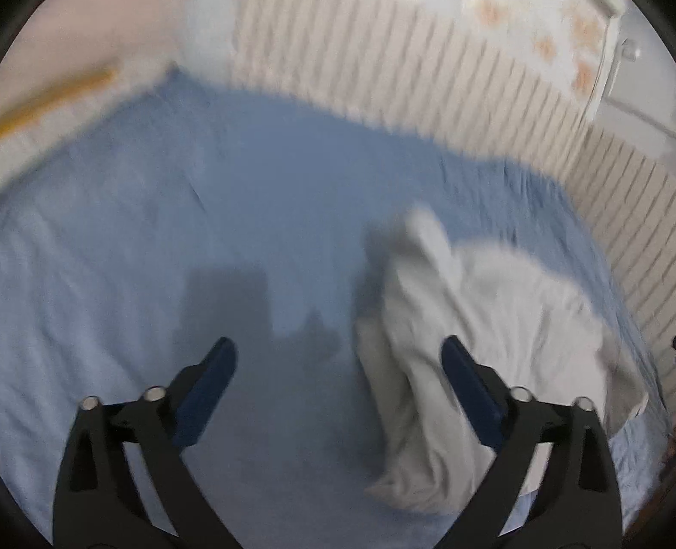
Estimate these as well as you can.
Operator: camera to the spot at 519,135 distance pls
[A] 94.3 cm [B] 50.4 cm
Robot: [A] 94.3 cm
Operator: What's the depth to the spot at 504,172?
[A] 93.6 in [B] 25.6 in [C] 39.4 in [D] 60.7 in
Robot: [C] 39.4 in
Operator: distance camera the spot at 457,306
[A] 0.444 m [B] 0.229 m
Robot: [B] 0.229 m
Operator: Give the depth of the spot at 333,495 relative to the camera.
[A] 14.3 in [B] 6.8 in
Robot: [B] 6.8 in
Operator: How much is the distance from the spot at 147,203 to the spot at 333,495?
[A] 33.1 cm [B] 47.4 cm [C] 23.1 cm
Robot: [B] 47.4 cm
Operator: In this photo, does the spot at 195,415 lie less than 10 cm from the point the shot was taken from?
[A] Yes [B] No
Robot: [A] Yes
